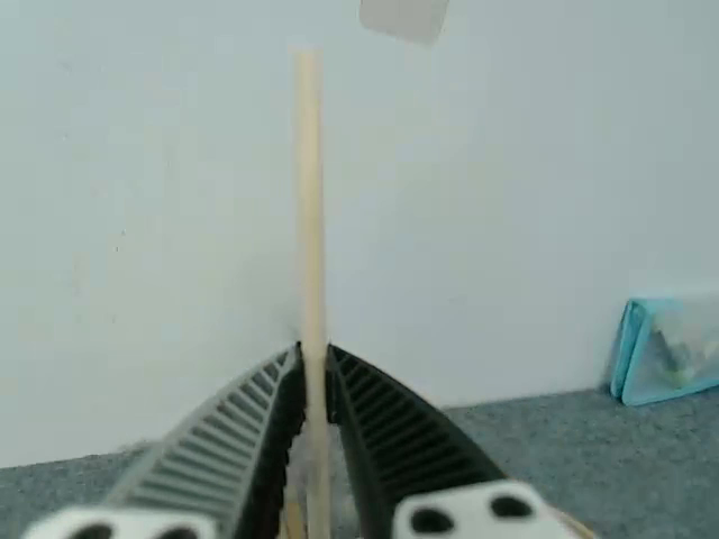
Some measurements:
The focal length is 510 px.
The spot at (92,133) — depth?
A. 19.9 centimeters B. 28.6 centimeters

B

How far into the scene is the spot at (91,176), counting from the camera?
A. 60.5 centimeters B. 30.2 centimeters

B

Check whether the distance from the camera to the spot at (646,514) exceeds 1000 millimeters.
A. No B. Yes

A

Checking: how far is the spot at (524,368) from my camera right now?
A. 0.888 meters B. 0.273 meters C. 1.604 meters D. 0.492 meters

D

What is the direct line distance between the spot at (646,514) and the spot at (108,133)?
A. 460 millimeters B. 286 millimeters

A

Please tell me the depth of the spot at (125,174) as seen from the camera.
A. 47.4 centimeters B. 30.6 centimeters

B

